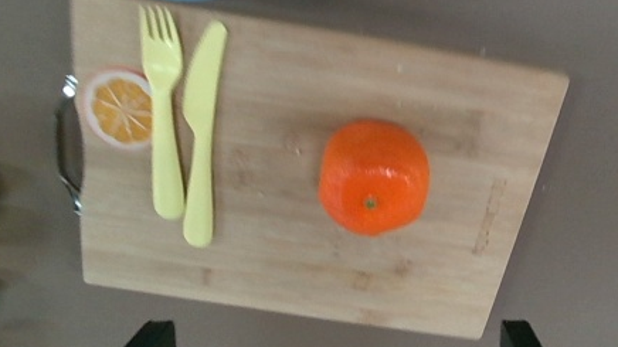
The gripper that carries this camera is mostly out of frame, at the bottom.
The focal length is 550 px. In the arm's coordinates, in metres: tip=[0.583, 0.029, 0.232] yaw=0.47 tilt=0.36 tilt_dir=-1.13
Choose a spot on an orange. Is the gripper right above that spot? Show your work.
Orange: pixel (374, 174)
Going straight down, the gripper lands at: (361, 73)
Offset right in the picture ≈ 0.009 m
Offset up in the picture ≈ -0.045 m
Picture right, in the arm's axes = (cos(yaw), sin(yaw)) = (cos(0.47), sin(0.47)) = (0.892, 0.453)
Picture up, in the arm's axes = (-sin(yaw), cos(yaw)) = (-0.453, 0.892)
Move = offset right × picture right + offset up × picture up = 0.009 × (0.892, 0.453) + (-0.045) × (-0.453, 0.892) = (0.028, -0.036) m
New position = tip + move = (0.583, 0.029) + (0.028, -0.036) = (0.611, -0.007) m
Length of the move = √(0.028² + (-0.036)²) = 0.046 m
Lined up (within 0.02 m)? 0.046 ≥ 0.02, so no
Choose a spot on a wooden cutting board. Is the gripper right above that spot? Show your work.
Wooden cutting board: pixel (481, 115)
Going straight down, the gripper lands at: (361, 73)
Offset right in the picture ≈ 0.082 m
Offset up in the picture ≈ -0.031 m
Picture right, in the arm's axes = (cos(yaw), sin(yaw)) = (cos(0.47), sin(0.47)) = (0.892, 0.453)
Picture up, in the arm's axes = (-sin(yaw), cos(yaw)) = (-0.453, 0.892)
Move = offset right × picture right + offset up × picture up = 0.082 × (0.892, 0.453) + (-0.031) × (-0.453, 0.892) = (0.087, 0.009) m
New position = tip + move = (0.583, 0.029) + (0.087, 0.009) = (0.670, 0.038) m
Length of the move = √(0.087² + 0.009²) = 0.087 m
Lined up (within 0.02 m)? 0.087 ≥ 0.02, so no
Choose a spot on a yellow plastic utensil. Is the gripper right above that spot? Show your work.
Yellow plastic utensil: pixel (201, 89)
Going straight down, the gripper lands at: (361, 73)
Offset right in the picture ≈ -0.107 m
Offset up in the picture ≈ -0.008 m
Picture right, in the arm's axes = (cos(yaw), sin(yaw)) = (cos(0.47), sin(0.47)) = (0.892, 0.453)
Picture up, in the arm's axes = (-sin(yaw), cos(yaw)) = (-0.453, 0.892)
Move = offset right × picture right + offset up × picture up = -0.107 × (0.892, 0.453) + (-0.008) × (-0.453, 0.892) = (-0.092, -0.056) m
New position = tip + move = (0.583, 0.029) + (-0.092, -0.056) = (0.491, -0.027) m
Length of the move = √((-0.092)² + (-0.056)²) = 0.108 m
Lined up (within 0.02 m)? 0.108 ≥ 0.02, so no
